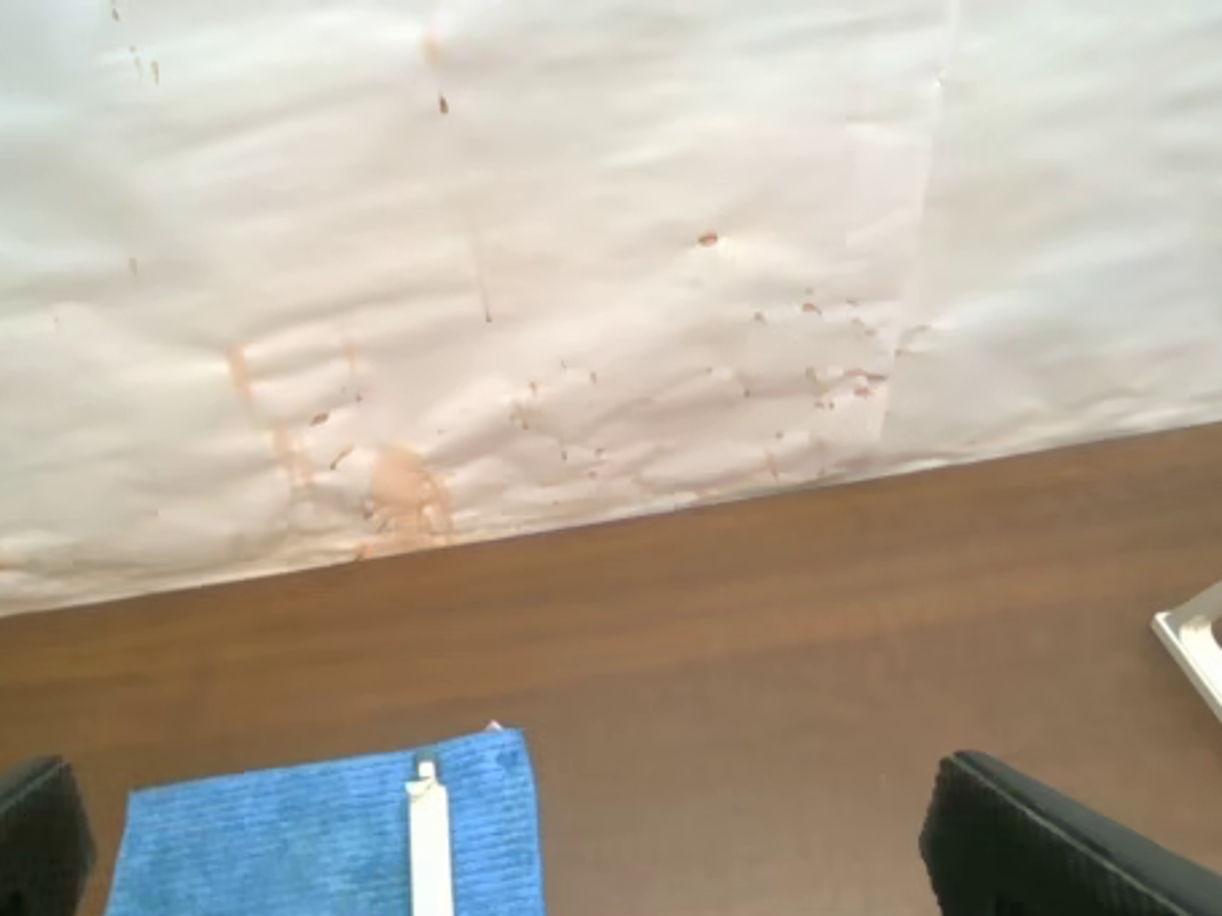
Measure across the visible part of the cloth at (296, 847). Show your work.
Actual size ~ 29.3 cm
Edges: (122, 847), (538, 847)
Size in pixels = 538 - 122 = 416 px
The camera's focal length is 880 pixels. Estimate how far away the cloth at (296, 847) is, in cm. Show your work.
Depth = focal length * actual size / size in pixels = 880 * 29.3 / 416 = 62.0 cm
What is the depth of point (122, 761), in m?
0.662
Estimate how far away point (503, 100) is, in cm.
51.6
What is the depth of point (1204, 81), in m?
0.545
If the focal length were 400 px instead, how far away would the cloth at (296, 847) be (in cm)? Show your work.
Depth = focal length * actual size / size in pixels = 400 * 29.3 / 416 = 28.2 cm
